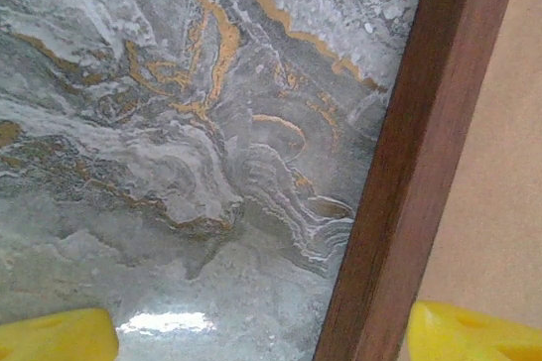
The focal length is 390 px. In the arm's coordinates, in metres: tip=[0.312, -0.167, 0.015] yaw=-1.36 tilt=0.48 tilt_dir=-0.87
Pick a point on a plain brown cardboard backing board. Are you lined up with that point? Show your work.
Plain brown cardboard backing board: pixel (518, 149)
Where the gripper would land: (236, 300)
Error right in the image ≈ 0.101 m
Error up in the image ≈ 0.035 m
Image right, in the arm's axes = (cos(yaw), sin(yaw)) = (cos(-1.36), sin(-1.36)) = (0.209, -0.978)
Image up, in the arm's axes = (-sin(yaw), cos(yaw)) = (0.978, 0.209)
Move = error right × image right + error up × image up = 0.101 × (0.209, -0.978) + 0.035 × (0.978, 0.209) = (0.055, -0.091) m
New position = tip + move = (0.312, -0.167) + (0.055, -0.091) = (0.367, -0.258) m
Distance to move = √(0.055² + (-0.091)²) = 0.106 m
Lined up (within 0.02 m)? 0.106 ≥ 0.02, so no
